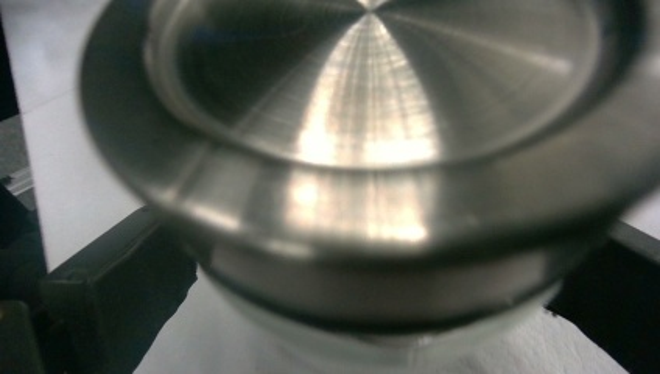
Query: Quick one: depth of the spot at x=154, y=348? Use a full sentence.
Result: From where the picture was taken, the spot at x=154, y=348 is about 13 cm away.
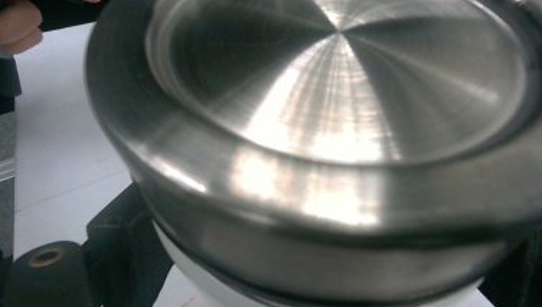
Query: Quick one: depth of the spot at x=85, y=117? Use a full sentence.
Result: From where the picture was taken, the spot at x=85, y=117 is about 28 cm away.
